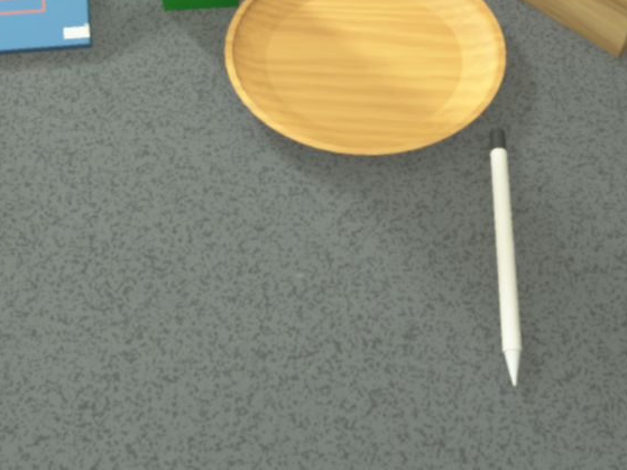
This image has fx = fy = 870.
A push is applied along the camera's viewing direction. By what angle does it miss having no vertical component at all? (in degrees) About 57 deg.
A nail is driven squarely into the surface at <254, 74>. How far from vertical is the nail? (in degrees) About 22 deg.
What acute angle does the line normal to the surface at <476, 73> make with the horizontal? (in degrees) About 69 deg.
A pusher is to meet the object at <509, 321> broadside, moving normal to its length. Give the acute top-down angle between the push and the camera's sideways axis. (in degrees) About 5 deg.
